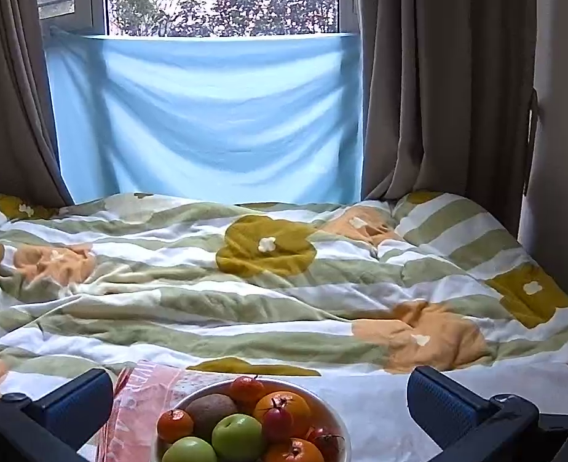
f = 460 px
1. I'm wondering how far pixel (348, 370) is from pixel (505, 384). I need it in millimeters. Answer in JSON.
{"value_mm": 349}
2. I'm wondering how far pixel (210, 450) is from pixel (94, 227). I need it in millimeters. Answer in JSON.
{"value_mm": 1130}
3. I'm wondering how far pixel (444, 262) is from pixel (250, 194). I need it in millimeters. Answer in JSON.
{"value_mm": 870}
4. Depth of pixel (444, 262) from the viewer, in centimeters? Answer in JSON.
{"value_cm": 109.7}
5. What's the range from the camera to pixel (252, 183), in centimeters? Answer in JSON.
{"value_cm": 174.3}
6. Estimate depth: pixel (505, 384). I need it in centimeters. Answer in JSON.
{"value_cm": 53.8}
